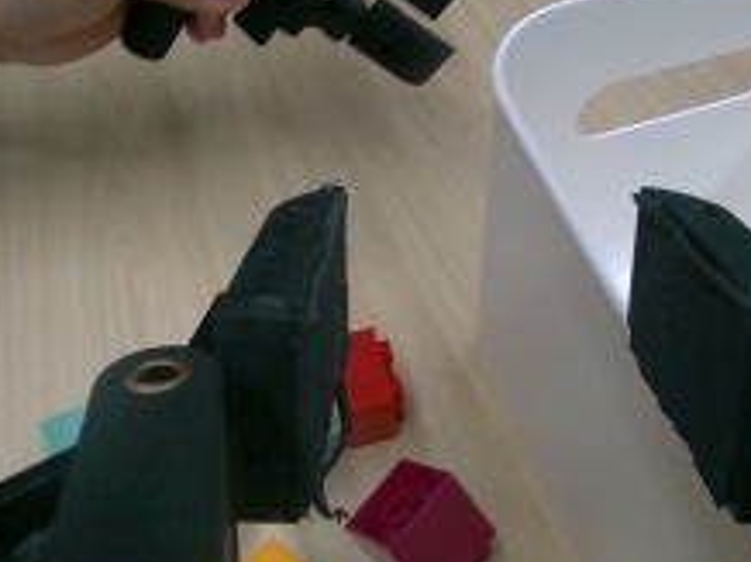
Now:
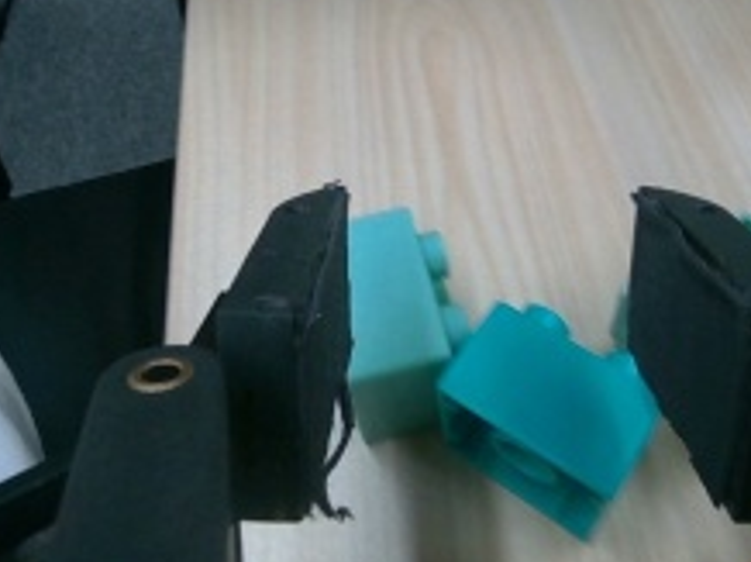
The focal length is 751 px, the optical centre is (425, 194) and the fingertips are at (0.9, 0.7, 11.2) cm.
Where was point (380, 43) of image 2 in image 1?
[98, 267]
